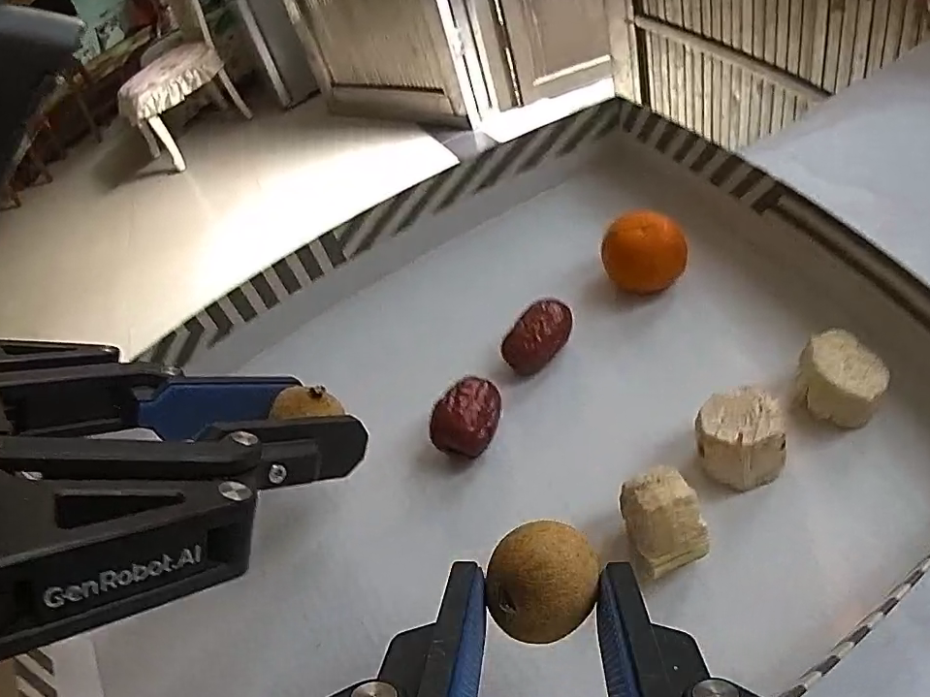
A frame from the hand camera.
### Would a 20 millimetres slot accommodate the orange at (640, 251) widthwise? Yes or no?
No

### Tell me how far into the scene the pale cut chunk at (737, 422) sits, measured from the camera. Roughly is fine. Tell me briefly.
Estimated at 164 millimetres.

### Which of the small round tan fruit at (543, 571) and the orange at (640, 251) is at the front, depth-wise? Answer in a sentence.
The small round tan fruit is closest.

